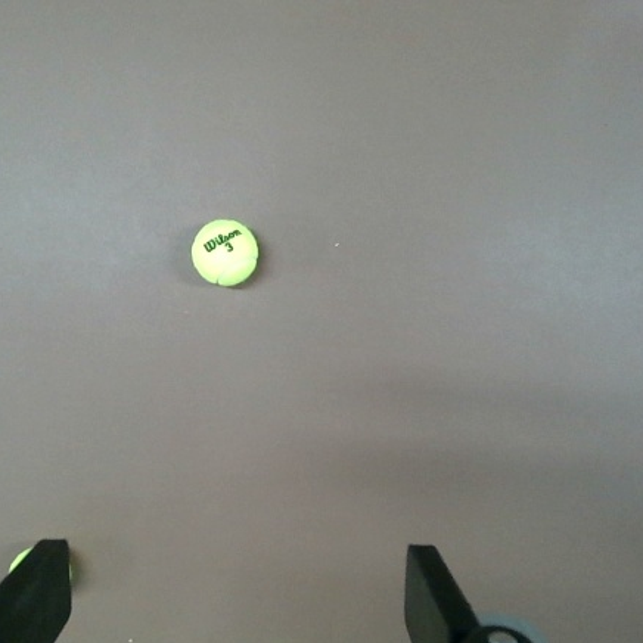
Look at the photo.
The ball at column 226, row 251 has a width of 6.7 centimetres.
The camera depth at the ball at column 226, row 251 is 57.8 centimetres.
